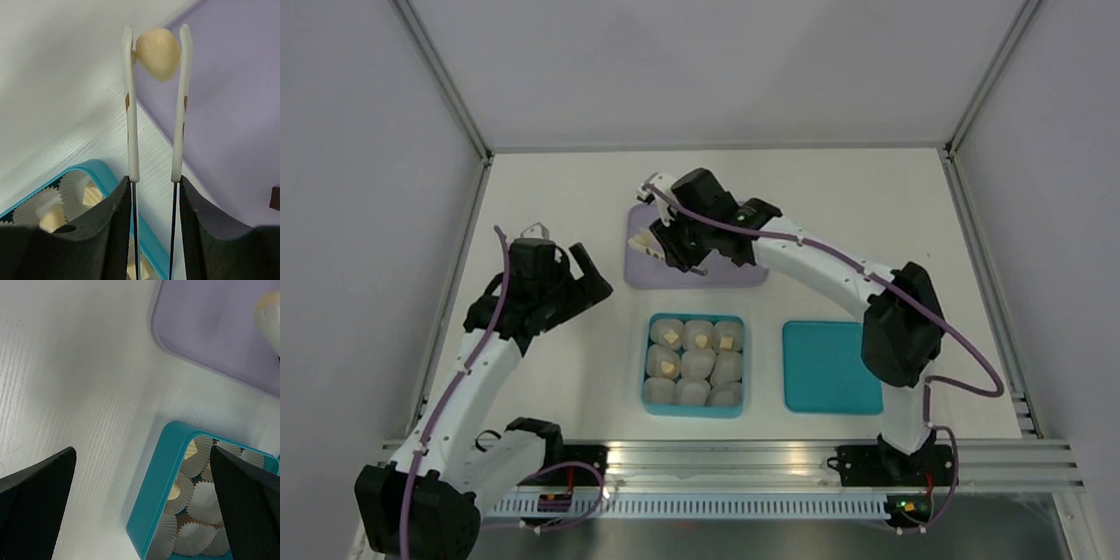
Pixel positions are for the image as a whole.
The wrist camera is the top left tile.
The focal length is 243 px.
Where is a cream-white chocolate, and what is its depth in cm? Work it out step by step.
Pixel: (158, 54)
Edge pixels: (142, 34), (177, 69)
Size in pixels = sqrt((177 - 142)^2 + (69 - 34)^2) = 49 px
Physical size: about 3.1 cm
Distance from the camera = focal length * physical size / size in pixels = 243 * 3.1 / 49 = 15.4 cm
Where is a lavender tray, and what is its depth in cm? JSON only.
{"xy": [253, 92], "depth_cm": 28.6}
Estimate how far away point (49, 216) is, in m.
0.291
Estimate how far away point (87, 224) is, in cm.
8.2
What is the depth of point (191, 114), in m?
0.291
